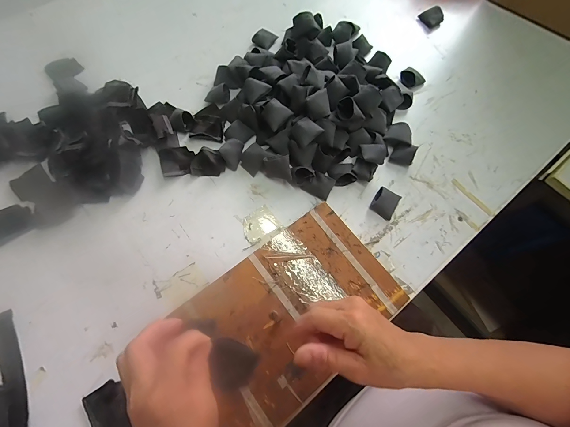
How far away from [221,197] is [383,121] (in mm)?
291

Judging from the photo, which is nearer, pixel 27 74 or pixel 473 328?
pixel 27 74

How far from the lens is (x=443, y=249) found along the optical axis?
1.306 feet

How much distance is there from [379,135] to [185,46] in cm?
40.9

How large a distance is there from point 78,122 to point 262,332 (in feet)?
1.388

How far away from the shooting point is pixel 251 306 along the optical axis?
13.75 inches

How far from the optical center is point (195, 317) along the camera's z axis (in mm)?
334

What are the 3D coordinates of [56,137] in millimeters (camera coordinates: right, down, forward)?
(-350, -116, 416)

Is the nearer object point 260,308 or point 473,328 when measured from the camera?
point 260,308

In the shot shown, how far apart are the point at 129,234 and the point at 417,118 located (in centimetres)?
51.0

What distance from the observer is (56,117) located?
0.438 metres

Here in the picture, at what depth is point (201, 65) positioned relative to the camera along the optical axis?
511 mm

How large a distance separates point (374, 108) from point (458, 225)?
223 mm

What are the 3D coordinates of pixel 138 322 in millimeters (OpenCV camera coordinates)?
(-188, 140, 349)

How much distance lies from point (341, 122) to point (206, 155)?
0.704ft

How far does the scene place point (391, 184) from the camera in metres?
0.436

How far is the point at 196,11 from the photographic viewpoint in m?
0.563

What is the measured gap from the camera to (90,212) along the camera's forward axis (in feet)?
1.302

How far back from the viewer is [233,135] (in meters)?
0.438

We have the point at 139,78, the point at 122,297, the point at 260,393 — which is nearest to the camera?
the point at 260,393

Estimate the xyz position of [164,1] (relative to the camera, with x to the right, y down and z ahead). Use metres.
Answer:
(-0.254, -0.450, 0.574)

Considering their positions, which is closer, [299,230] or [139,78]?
[299,230]

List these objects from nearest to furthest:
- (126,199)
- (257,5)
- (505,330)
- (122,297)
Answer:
(122,297) < (126,199) < (257,5) < (505,330)
